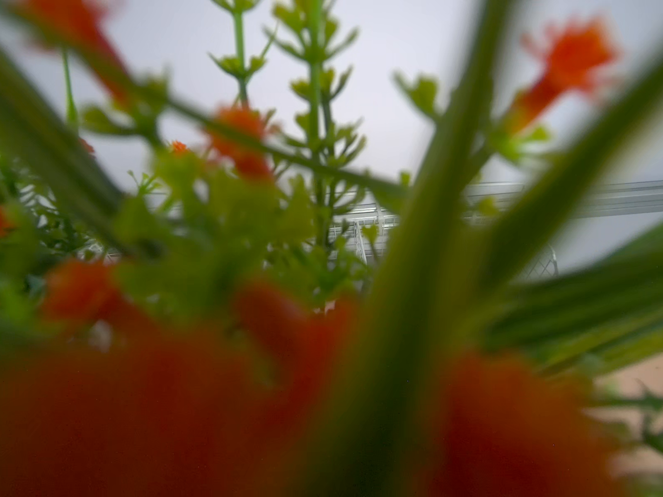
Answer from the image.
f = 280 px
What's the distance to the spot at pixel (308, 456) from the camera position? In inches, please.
Close to 3.0 inches.
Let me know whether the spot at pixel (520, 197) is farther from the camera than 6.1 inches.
No
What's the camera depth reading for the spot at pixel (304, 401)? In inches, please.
About 2.7 inches from the camera.
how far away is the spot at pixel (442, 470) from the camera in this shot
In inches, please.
Somewhere near 2.8 inches.
